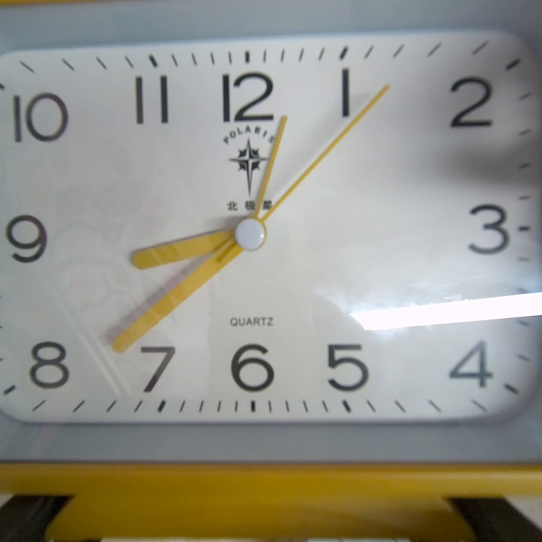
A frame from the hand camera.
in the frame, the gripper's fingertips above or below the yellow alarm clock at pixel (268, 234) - below
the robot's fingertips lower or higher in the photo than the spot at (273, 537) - higher
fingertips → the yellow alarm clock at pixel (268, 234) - 62 millimeters
